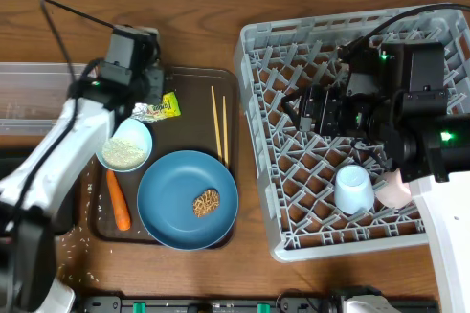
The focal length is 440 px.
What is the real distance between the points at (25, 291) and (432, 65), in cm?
48.7
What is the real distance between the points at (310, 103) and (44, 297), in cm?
41.5
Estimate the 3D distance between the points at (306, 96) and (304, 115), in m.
0.026
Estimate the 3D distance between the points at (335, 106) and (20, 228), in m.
0.420
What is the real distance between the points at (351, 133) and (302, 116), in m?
0.066
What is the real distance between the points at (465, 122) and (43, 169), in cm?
44.0
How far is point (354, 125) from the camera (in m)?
0.561
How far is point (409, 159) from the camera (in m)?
0.445
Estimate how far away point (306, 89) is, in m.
0.594
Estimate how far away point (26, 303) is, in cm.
44.8
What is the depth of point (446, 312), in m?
0.427
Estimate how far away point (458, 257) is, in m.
0.406
